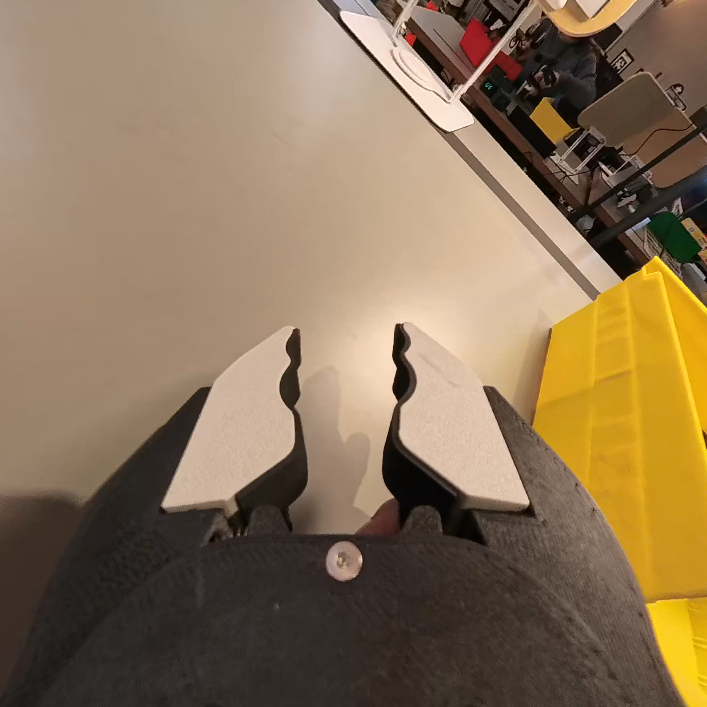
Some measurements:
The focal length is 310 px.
1. Please estimate how far the point at <315, 234> lies from the desk @ <183, 181>.
Options: 18.3 centimeters | 6.1 centimeters | 8.8 centimeters | 12.7 centimeters
8.8 centimeters
2. How much distance separates the camera from the desk @ <183, 181>?
Options: 1.9 centimeters | 8.7 centimeters | 18.6 centimeters | 4.1 centimeters
18.6 centimeters
3. Tell me how far into the scene the point at <89, 276> sits, measured from the camera.
Options: 4.3 centimeters | 2.4 centimeters | 14.0 centimeters | 7.8 centimeters
14.0 centimeters
